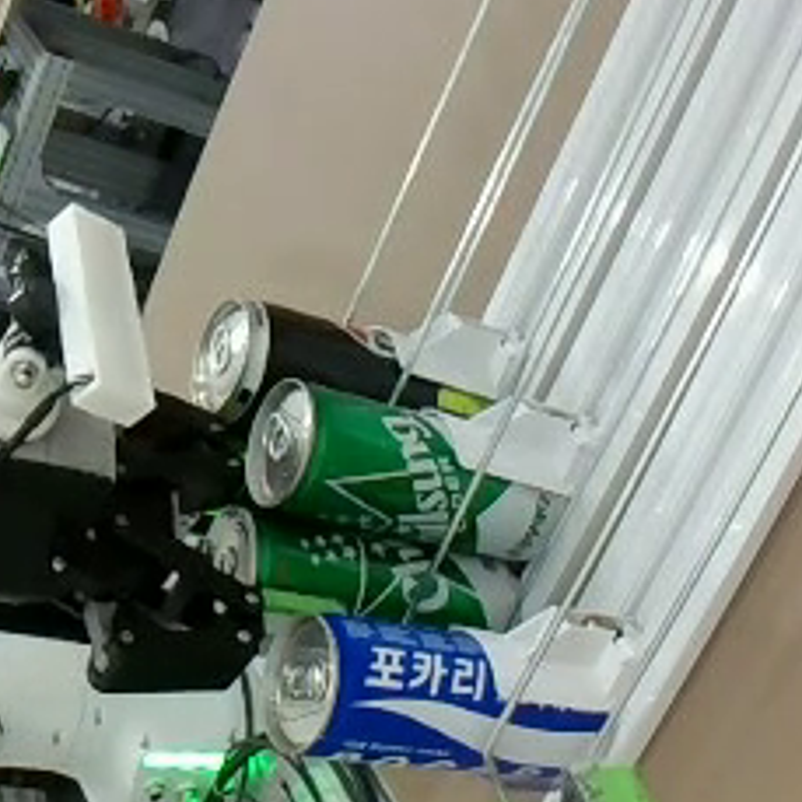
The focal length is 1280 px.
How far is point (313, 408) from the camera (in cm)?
48.6
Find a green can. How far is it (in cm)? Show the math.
Position in the image: (348, 464)
Opposite edges: (389, 534), (419, 416)
Size in pixels = sqrt((419 - 389)^2 + (534 - 416)^2) = 122 px
True size ≈ 4.9 cm
Distance from the camera = focal length * true size / size in pixels = 1280 * 4.9 / 122 = 51.4 cm
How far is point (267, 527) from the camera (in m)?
0.50
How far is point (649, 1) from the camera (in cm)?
55.6
